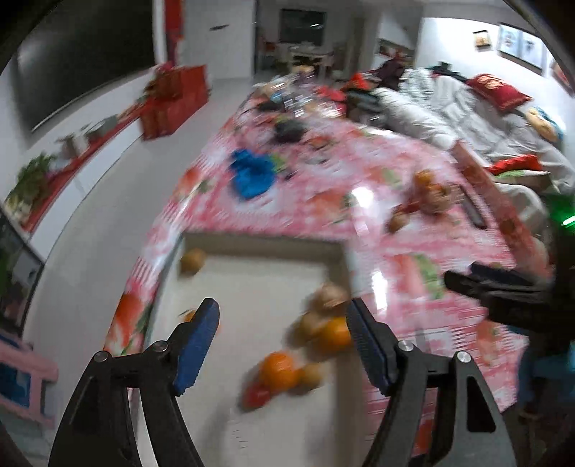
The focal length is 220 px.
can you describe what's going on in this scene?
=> a dark two-fingered gripper is held over a pale open bin with some orange, brownish and red fruit-like items in it. the bin sits on a table with a red, pink and white patterned cover, and more items are scattered further back. behind that there's a bright room with a grey floor and a couch-like seat with cushions on the right.
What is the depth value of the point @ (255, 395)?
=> Approximately 0.160 metres.
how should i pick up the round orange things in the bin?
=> gently, gripping around the sides
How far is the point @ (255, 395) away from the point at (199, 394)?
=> About 0.061 metres apart.
